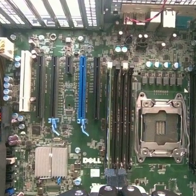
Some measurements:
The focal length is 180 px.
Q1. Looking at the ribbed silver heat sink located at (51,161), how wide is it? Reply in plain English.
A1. About 45 millimeters, judging by the image.

